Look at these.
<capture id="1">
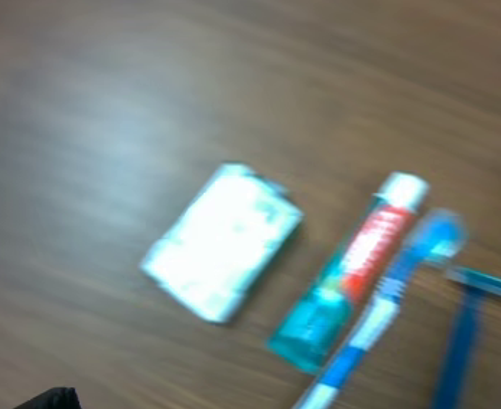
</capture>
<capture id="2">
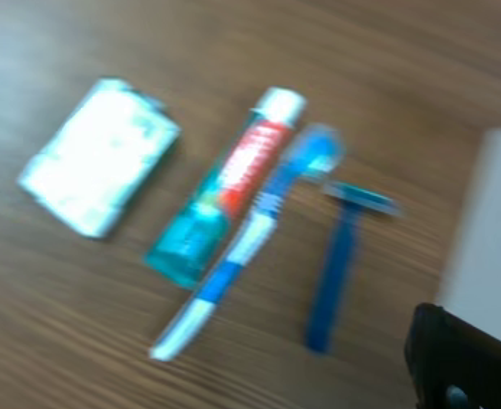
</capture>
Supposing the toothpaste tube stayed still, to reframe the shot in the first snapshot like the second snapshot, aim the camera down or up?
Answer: Down.
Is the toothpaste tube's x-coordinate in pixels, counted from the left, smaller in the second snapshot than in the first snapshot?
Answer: Yes.
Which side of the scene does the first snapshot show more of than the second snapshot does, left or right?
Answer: Left.
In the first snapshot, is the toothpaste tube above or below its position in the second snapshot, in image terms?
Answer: Below.
